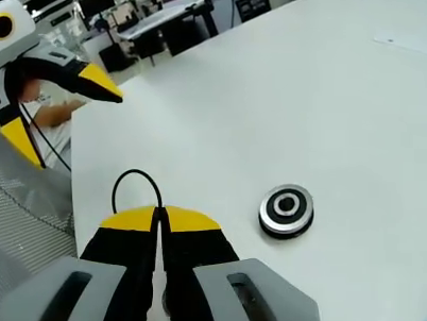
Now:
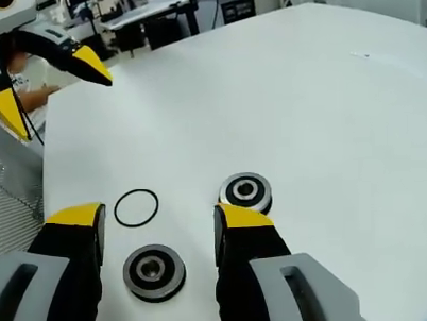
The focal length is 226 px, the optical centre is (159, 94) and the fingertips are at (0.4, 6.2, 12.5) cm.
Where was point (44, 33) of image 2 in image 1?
[48, 57]
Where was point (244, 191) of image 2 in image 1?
[286, 207]
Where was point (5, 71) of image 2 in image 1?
[15, 100]
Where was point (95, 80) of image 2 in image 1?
[105, 98]
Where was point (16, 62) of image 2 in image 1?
[28, 87]
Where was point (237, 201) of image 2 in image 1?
[279, 218]
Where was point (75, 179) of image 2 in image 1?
[105, 199]
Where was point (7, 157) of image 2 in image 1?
[33, 180]
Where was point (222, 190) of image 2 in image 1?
[262, 206]
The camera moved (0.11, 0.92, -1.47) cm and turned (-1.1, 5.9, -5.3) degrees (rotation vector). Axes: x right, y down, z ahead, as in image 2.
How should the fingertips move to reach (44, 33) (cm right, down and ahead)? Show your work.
In image 1: (48, 57)
Lens distortion: too large to triangulate
Depth by eye ≈ 20.9 cm
Right of the camera ≈ -12.1 cm
Down from the camera ≈ -6.5 cm
Offset = (right, down, depth) - fingertips = (-12.1, -6.5, 20.9) - (0.4, 6.2, 12.5) = (-12.5, -12.7, 8.4) cm
Between the fingers? no
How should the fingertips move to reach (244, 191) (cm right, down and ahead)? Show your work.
In image 1: (286, 207)
Lens distortion: too large to triangulate
Depth by eye ≈ 15.3 cm
Right of the camera ≈ 6.5 cm
Down from the camera ≈ 7.4 cm
Offset = (right, down, depth) - fingertips = (6.5, 7.4, 15.3) - (0.4, 6.2, 12.5) = (6.1, 1.2, 2.8) cm
Between the fingers? no
